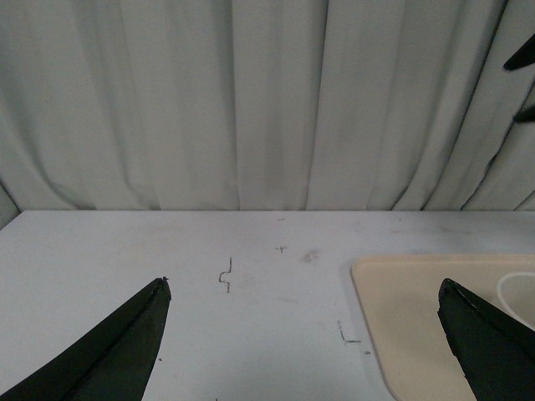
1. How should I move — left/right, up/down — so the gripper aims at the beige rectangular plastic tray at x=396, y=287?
right by 166 mm; down by 251 mm
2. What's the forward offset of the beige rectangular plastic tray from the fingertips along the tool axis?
254 mm
